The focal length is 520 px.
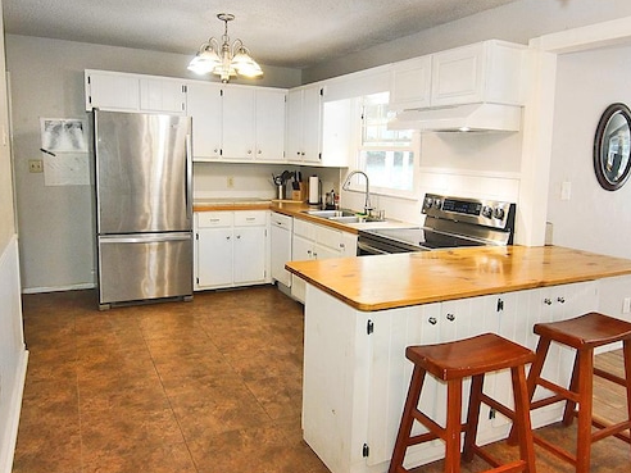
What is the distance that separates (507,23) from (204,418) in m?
2.99

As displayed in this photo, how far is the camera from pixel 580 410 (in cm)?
218

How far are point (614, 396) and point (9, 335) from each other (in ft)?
11.0

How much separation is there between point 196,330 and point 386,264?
6.73 ft

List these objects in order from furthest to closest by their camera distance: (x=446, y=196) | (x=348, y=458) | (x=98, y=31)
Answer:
(x=98, y=31) > (x=446, y=196) > (x=348, y=458)

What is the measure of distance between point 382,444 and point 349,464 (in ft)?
0.53

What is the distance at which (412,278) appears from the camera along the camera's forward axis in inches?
89.3

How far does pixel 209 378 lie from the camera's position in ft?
10.4

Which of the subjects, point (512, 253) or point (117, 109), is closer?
point (512, 253)

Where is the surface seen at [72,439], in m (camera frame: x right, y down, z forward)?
(-1.16, 0.96, 2.46)

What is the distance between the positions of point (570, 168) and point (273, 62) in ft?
11.1

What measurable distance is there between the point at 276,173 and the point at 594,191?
3375mm

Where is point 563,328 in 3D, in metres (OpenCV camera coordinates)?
(1.08, 0.40, 2.28)

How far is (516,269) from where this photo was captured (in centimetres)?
254

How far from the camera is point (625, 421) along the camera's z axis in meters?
2.51

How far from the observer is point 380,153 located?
459cm

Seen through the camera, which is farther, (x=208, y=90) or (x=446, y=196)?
(x=208, y=90)

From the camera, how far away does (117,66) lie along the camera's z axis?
5.02 meters

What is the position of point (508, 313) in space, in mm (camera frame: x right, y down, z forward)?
(874, 349, 2378)

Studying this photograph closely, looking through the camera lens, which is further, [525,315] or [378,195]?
[378,195]

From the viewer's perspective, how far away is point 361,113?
15.9 feet

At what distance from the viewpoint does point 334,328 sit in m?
2.14

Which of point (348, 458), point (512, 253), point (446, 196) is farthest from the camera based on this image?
point (446, 196)
